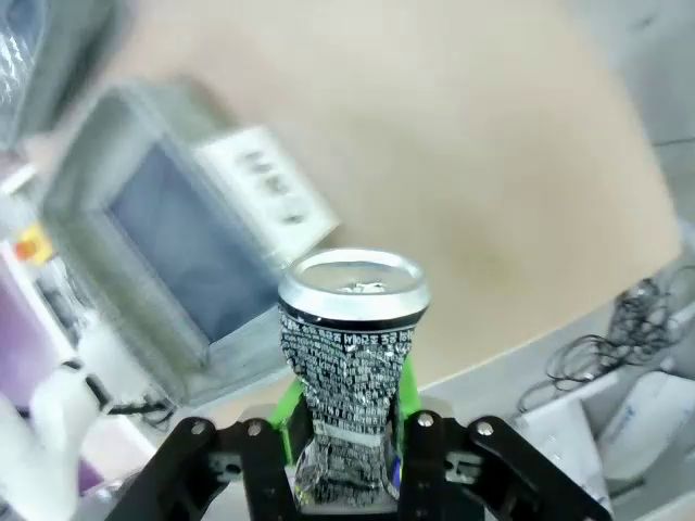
* **estimated depth of the spot at (306,287) (inches):** 4.7
* **measured depth of the spot at (632,50) (inches):** 32.9
* **lens-to-spot at (563,244) distance (inches):** 12.2
* **distance camera to the spot at (416,126) (inches):** 11.9
* **the spot at (378,248) depth from viewpoint (inches):** 13.8
* **camera range to the spot at (136,61) (inches):** 12.8
